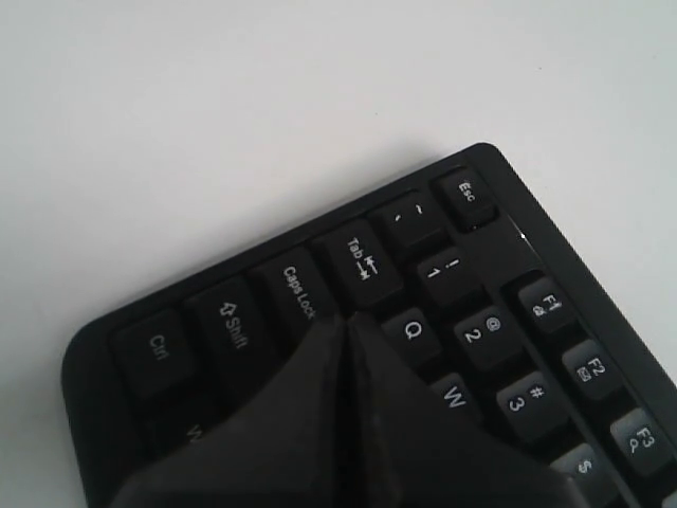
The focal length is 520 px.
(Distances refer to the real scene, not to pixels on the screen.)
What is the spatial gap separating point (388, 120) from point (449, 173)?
0.04m

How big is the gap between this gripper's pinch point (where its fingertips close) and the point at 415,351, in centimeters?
2.3

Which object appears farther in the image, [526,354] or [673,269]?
[673,269]

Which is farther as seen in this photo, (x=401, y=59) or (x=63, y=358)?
(x=401, y=59)

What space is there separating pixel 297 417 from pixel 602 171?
6.27 inches

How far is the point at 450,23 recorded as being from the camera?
20.9 centimetres

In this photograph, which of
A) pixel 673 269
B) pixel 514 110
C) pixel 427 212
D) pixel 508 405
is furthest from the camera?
pixel 514 110

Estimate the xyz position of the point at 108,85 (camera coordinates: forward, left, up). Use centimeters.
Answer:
(18.2, 7.9, 5.1)

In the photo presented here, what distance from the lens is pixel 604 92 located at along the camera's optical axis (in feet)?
0.66

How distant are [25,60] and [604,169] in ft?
0.68

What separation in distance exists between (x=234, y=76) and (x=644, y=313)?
159 millimetres

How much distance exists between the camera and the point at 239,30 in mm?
198

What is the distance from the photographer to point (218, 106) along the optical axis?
0.18m

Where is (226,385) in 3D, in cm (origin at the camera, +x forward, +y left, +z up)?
(12.8, 2.7, -3.7)

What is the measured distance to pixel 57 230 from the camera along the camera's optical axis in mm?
160

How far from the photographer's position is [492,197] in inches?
6.08

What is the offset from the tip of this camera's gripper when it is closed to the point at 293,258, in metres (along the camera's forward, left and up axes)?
(0.022, 0.014, 0.027)

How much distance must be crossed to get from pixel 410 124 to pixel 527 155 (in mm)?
43

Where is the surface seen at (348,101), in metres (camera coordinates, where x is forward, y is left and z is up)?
(0.190, -0.004, 0.048)

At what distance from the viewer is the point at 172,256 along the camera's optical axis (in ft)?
0.52

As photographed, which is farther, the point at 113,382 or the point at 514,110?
the point at 514,110

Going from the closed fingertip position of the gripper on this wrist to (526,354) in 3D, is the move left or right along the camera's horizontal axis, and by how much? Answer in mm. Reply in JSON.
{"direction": "right", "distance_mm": 47}

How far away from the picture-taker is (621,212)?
181 mm

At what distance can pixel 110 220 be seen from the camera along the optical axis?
16.2cm

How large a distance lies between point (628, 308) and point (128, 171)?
0.17 metres

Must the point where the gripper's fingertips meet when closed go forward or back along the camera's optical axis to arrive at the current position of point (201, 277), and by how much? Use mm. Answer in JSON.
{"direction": "forward", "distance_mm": 22}

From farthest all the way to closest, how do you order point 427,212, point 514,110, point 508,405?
point 514,110 → point 427,212 → point 508,405
